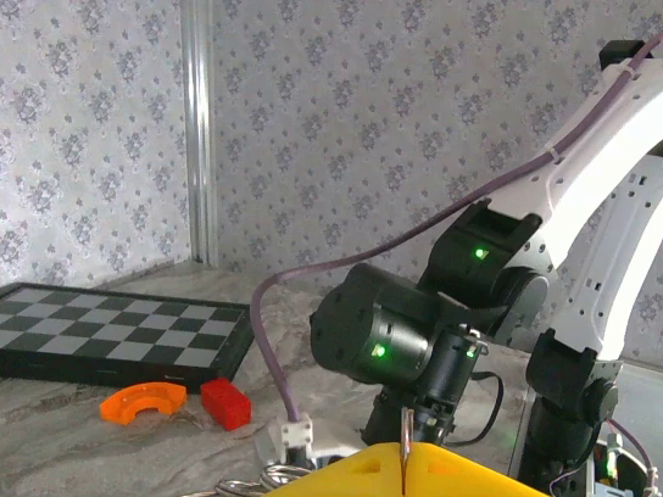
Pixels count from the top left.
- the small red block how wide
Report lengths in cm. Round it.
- 4 cm
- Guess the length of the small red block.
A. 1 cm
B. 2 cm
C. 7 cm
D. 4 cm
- C
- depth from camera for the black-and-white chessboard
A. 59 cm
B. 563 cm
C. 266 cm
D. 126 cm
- A
